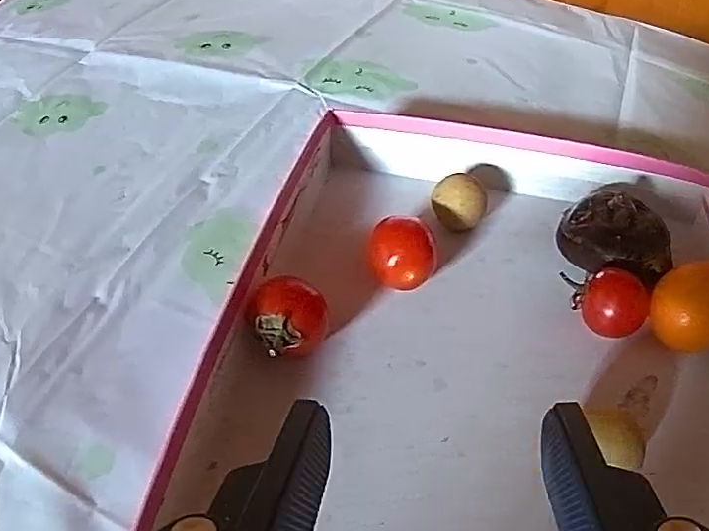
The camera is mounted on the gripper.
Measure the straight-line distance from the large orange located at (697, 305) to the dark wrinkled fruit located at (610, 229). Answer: Roughly 1.9 inches.
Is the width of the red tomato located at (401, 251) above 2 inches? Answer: No.
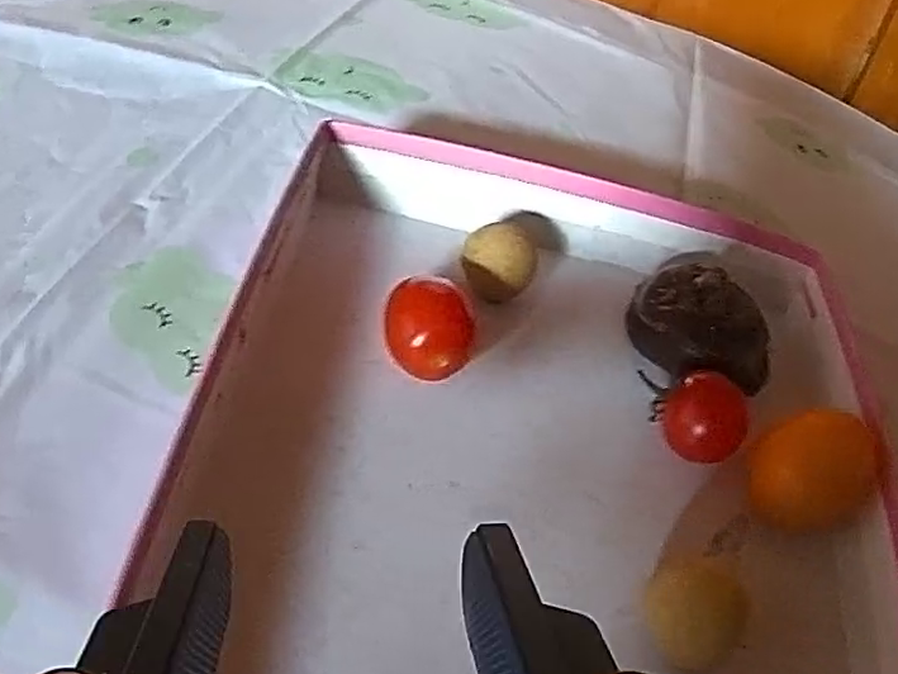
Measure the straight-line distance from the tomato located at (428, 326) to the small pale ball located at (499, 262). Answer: Roughly 1.6 inches.
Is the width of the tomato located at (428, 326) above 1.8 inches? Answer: No.
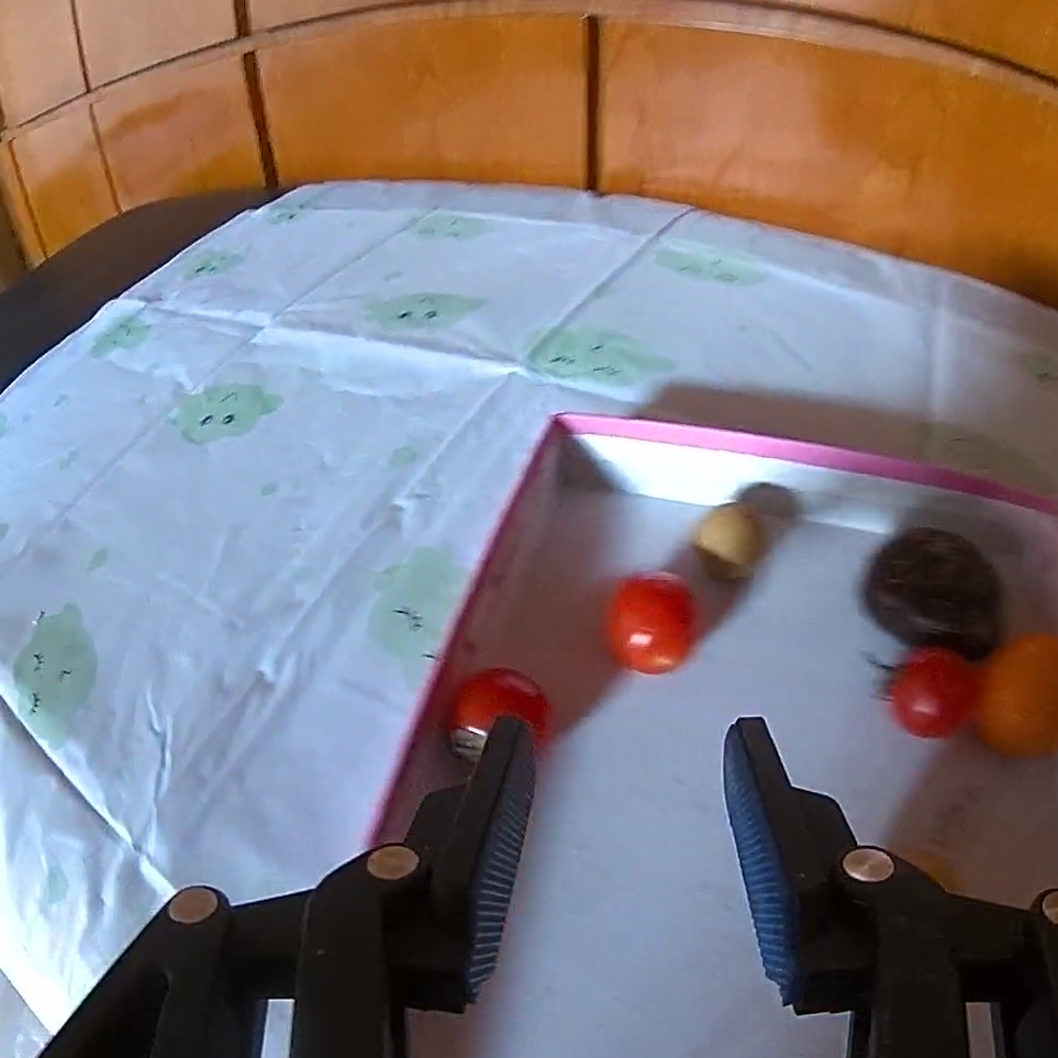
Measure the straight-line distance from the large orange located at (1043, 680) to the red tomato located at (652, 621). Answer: Roughly 4.4 inches.
